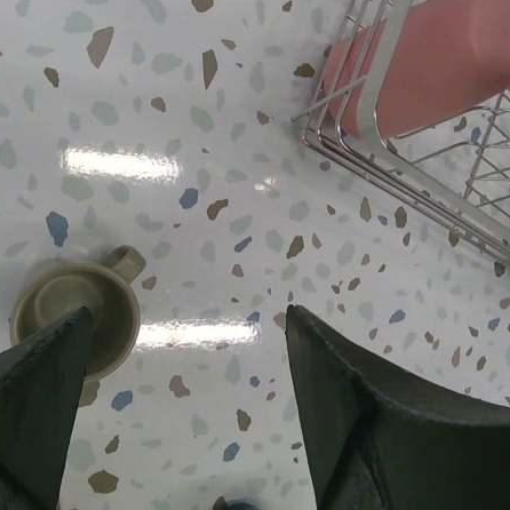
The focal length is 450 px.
If an object sitting exactly at the photo's centre swapped places with the cup at (94, 286), which way would that object move, left or right?
Left.
Does dragging the cup at (94, 286) leftward take it away from the middle of the image?
Yes.
